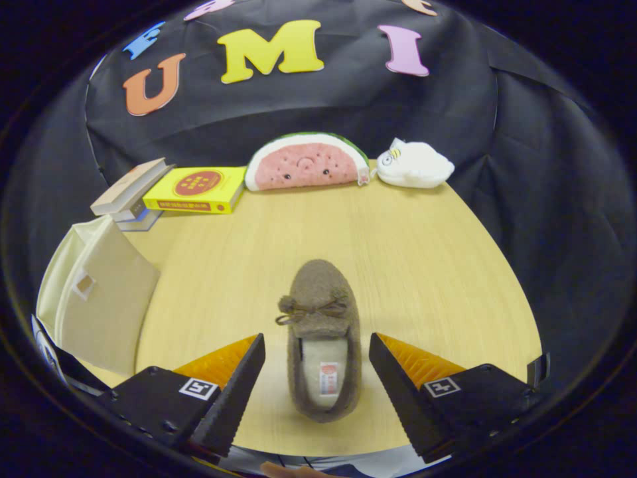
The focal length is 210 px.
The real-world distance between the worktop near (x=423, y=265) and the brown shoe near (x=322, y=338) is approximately 224 millimetres.
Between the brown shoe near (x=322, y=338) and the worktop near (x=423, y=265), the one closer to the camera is the brown shoe.
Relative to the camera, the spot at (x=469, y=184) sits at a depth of 748 millimetres.
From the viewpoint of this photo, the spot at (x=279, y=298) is 288 millimetres away.
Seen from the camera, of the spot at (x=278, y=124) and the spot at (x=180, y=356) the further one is the spot at (x=278, y=124).
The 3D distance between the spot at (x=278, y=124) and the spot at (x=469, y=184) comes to 843 millimetres.
